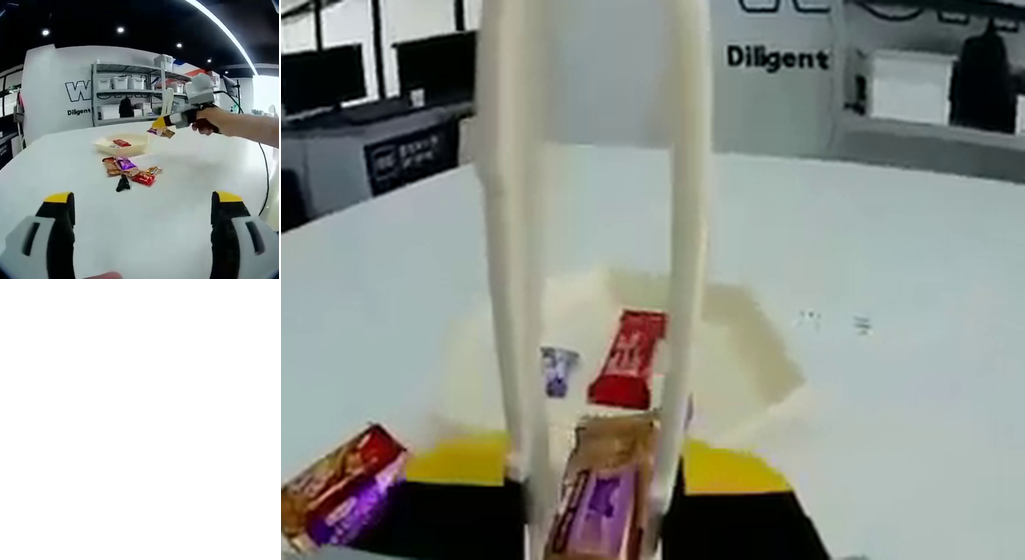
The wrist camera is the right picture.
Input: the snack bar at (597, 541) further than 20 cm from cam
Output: No
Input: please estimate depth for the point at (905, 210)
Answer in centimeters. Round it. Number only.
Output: 62
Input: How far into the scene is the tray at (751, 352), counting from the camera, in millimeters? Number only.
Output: 313
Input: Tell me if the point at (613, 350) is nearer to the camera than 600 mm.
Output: Yes
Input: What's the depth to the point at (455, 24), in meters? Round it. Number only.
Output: 3.10
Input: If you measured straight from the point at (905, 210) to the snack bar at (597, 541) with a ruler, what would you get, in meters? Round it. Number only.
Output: 0.65
